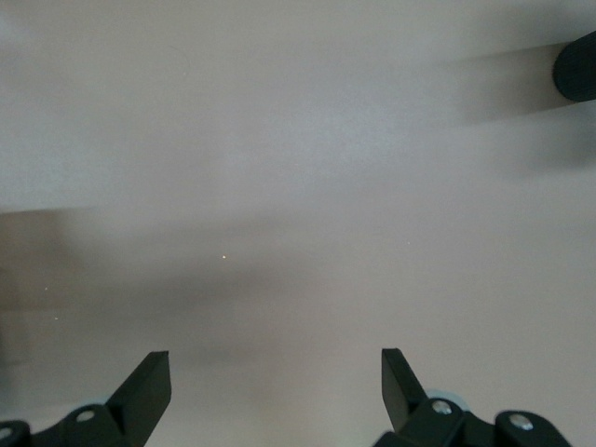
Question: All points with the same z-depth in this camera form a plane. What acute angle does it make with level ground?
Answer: 8°

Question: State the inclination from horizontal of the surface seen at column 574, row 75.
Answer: 89°

